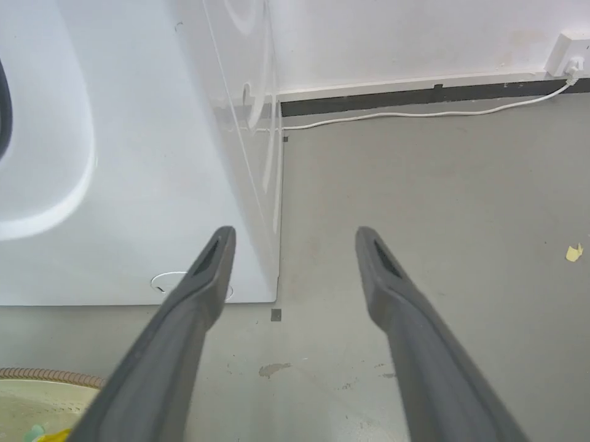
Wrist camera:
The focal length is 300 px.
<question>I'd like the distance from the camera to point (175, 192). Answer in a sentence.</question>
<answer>From the lens, point (175, 192) is about 26.2 cm away.</answer>
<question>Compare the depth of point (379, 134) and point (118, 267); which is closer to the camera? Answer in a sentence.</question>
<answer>In the comparison between point (379, 134) and point (118, 267), the closer to the camera is point (118, 267).</answer>
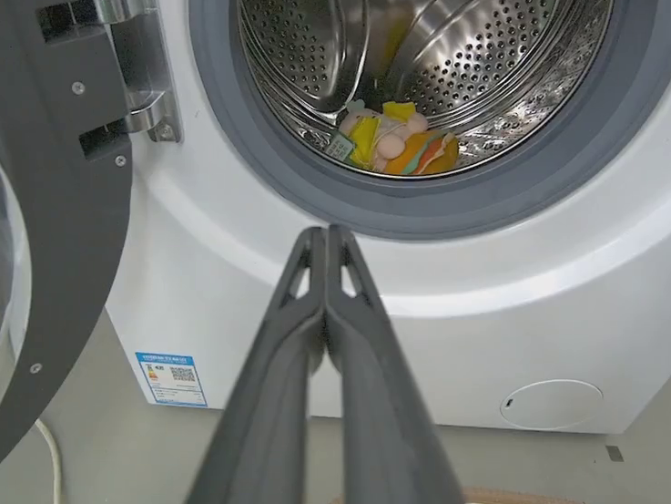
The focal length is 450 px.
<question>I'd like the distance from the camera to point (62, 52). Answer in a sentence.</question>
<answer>From the lens, point (62, 52) is about 24.0 cm away.</answer>
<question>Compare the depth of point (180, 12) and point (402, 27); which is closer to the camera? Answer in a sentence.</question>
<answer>In the comparison between point (180, 12) and point (402, 27), the closer to the camera is point (180, 12).</answer>
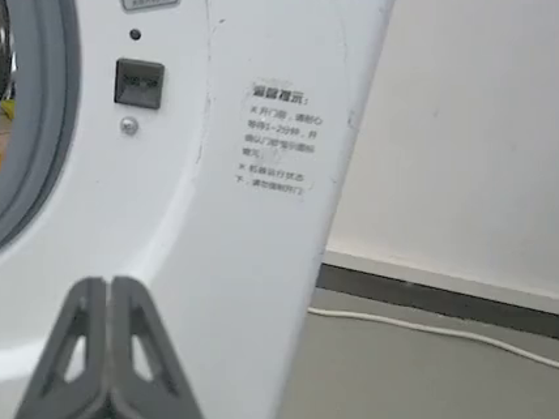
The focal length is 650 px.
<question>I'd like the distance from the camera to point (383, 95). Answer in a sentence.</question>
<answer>From the lens, point (383, 95) is about 84.0 cm away.</answer>
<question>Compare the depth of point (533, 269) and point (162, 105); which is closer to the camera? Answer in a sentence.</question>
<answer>In the comparison between point (533, 269) and point (162, 105), the closer to the camera is point (162, 105).</answer>
